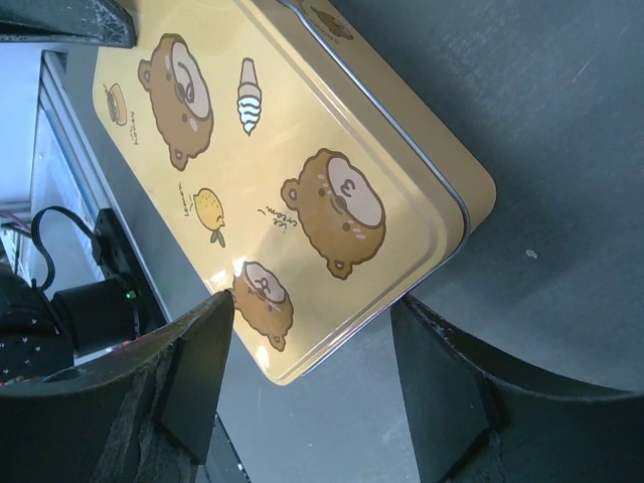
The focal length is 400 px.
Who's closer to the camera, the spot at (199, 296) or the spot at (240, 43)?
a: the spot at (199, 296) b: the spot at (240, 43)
b
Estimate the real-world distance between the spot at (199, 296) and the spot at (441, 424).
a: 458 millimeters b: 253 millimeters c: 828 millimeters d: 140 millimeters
b
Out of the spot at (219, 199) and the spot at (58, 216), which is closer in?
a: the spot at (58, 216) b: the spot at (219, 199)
b
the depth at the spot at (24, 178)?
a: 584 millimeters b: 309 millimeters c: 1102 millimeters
a
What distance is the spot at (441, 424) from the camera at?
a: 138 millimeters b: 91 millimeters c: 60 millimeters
b
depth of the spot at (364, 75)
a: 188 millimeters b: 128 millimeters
b
